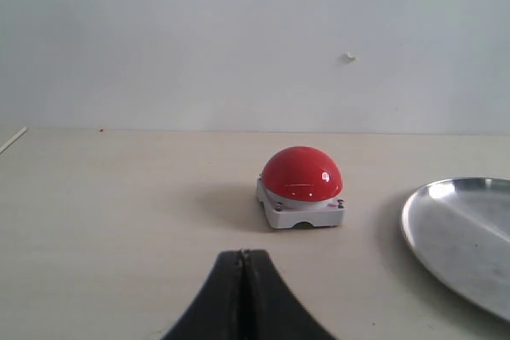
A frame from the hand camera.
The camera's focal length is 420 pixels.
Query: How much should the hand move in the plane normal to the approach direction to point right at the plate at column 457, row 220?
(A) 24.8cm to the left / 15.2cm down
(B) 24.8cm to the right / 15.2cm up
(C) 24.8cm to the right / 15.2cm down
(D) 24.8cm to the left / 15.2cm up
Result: C
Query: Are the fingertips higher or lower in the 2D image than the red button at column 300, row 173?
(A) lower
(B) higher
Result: A
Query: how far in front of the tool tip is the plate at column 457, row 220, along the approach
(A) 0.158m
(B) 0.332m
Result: B
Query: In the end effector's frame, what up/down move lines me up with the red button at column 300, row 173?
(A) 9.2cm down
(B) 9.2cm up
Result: A
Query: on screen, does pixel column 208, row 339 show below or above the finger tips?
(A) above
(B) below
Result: B
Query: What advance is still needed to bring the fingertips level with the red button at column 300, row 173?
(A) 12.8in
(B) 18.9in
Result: A
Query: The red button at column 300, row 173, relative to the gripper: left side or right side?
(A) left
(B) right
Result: B
